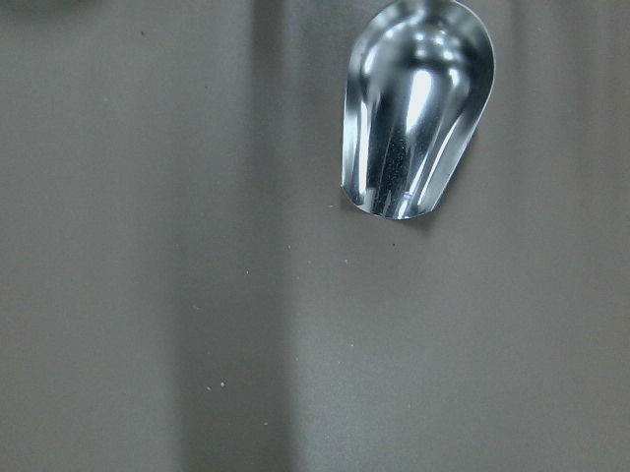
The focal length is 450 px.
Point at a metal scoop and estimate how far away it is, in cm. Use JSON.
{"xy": [420, 73], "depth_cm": 31.6}
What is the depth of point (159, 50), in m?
0.350
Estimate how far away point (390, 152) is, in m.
0.324
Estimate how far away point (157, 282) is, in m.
0.349
